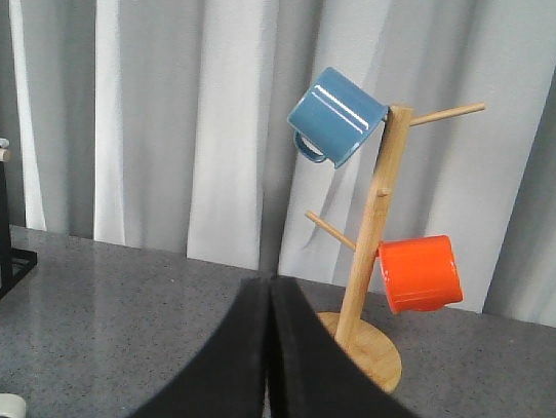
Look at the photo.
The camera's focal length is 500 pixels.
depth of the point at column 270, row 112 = 63 cm
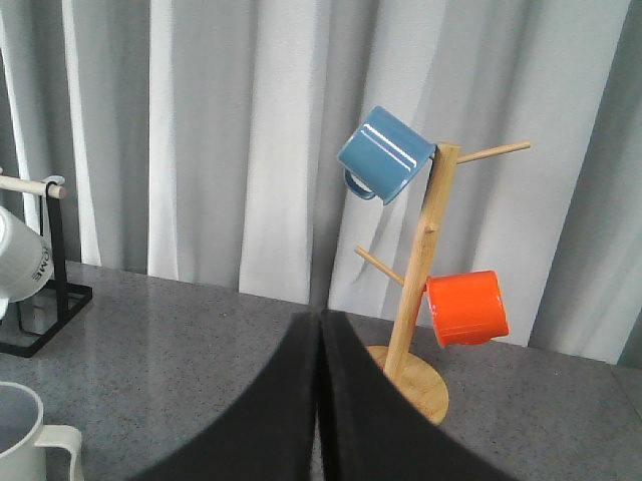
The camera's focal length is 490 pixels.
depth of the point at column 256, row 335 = 63 cm
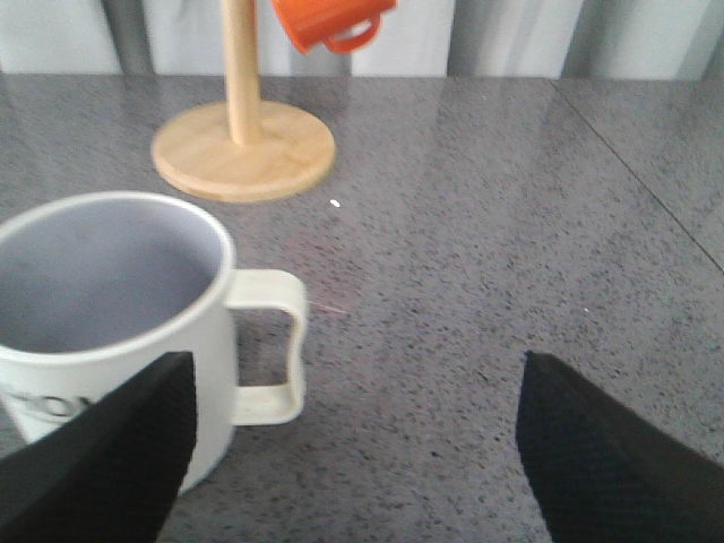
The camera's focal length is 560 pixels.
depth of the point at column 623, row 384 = 28 cm
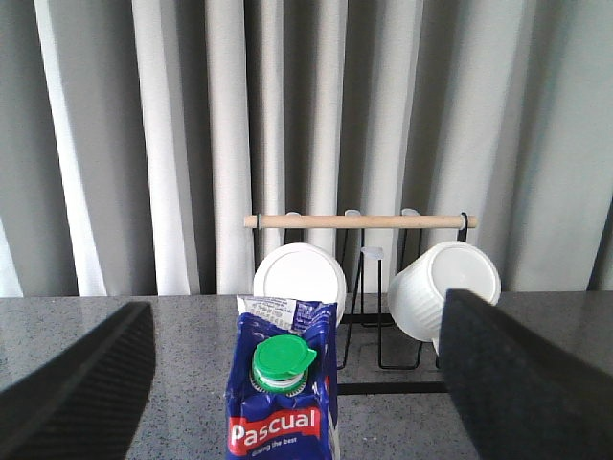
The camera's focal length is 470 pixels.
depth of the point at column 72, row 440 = 7 cm
